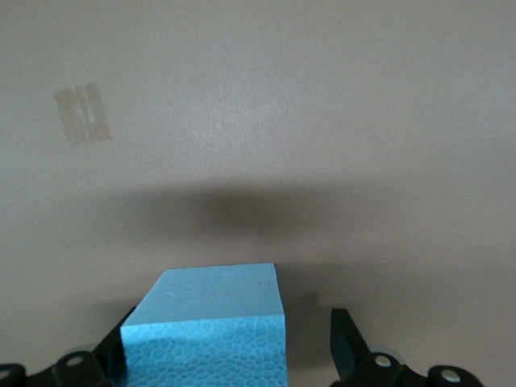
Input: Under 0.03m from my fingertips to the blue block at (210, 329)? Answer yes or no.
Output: no
